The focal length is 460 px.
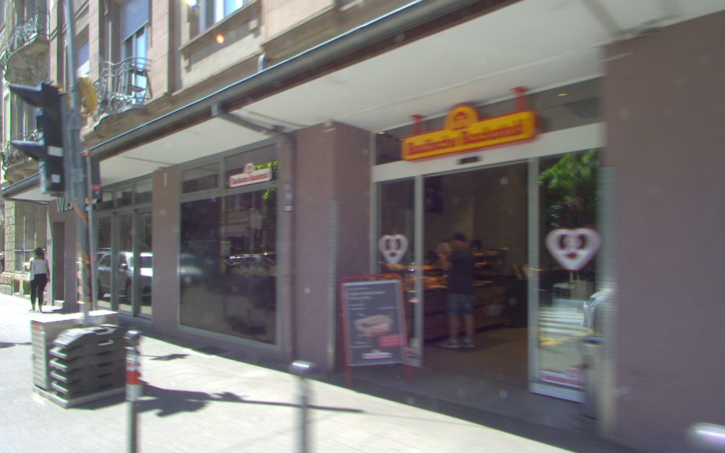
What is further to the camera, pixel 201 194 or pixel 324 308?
pixel 201 194

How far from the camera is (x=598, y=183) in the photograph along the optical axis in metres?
3.68

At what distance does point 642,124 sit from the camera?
353 centimetres

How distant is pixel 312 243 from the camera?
5.73 m

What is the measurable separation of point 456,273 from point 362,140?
7.77 ft

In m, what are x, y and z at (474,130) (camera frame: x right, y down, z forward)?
(1.14, -0.95, 4.92)

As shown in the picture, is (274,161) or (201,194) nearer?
(274,161)

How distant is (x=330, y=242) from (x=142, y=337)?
170 inches

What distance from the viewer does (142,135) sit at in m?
6.53

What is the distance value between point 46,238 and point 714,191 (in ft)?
57.6

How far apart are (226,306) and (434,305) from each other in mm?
3129

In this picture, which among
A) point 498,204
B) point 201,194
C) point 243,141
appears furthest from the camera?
point 498,204

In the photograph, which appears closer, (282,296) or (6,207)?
(282,296)

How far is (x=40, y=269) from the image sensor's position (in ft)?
38.7

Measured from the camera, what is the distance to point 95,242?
10743 millimetres

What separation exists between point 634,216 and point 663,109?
2.38 feet

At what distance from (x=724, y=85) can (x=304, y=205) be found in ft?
13.5

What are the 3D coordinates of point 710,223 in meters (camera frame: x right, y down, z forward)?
(2.28, -0.02, 3.23)

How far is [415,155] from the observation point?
5444 mm

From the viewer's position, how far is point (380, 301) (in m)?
5.35

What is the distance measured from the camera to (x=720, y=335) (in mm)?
3170

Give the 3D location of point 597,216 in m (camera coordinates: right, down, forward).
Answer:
(1.78, -0.07, 3.66)

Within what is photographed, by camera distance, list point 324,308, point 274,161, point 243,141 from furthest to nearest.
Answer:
point 243,141, point 274,161, point 324,308
